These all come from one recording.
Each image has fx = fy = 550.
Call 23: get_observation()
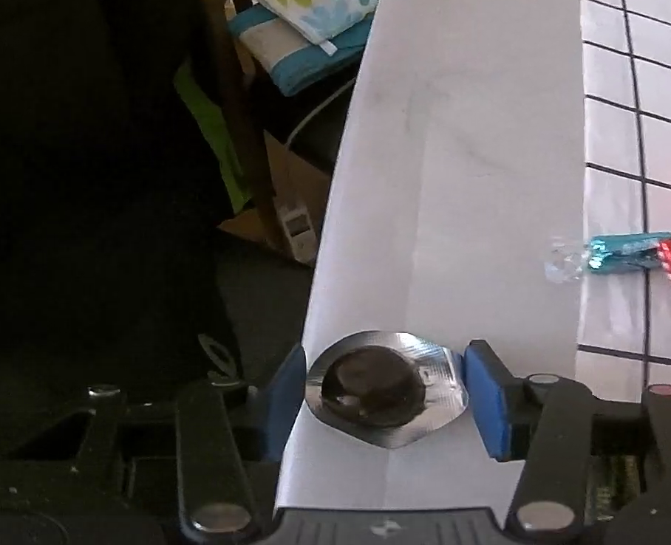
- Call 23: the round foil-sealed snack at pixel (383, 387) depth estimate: 149 mm
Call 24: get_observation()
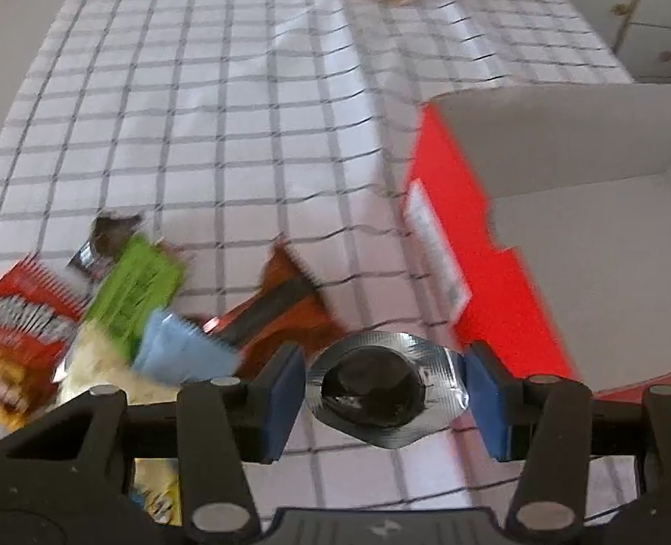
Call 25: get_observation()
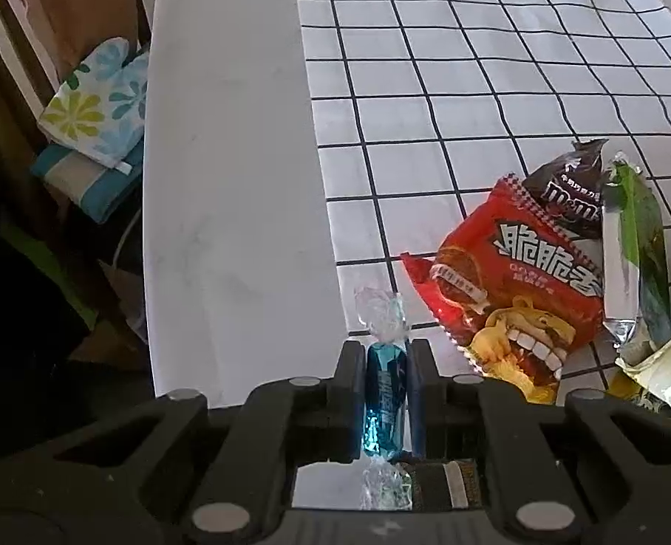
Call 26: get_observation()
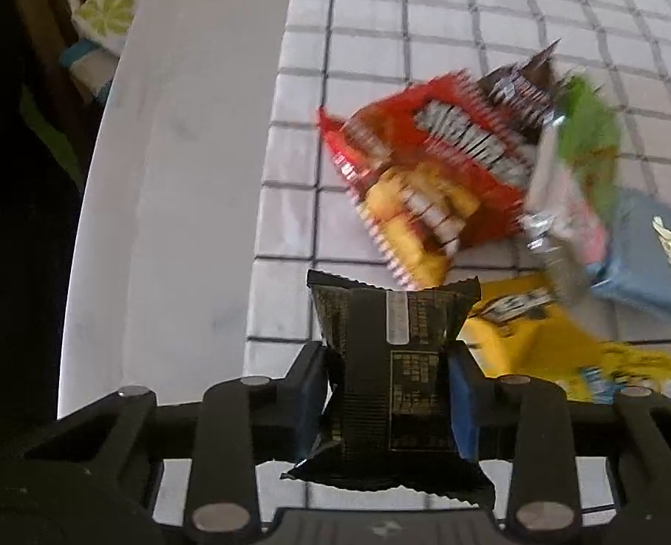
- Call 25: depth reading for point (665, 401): 209 mm
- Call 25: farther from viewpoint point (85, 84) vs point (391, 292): point (85, 84)
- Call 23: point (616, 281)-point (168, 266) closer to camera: point (616, 281)
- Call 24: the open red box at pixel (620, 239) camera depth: 417 mm
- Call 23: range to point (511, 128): 212 mm
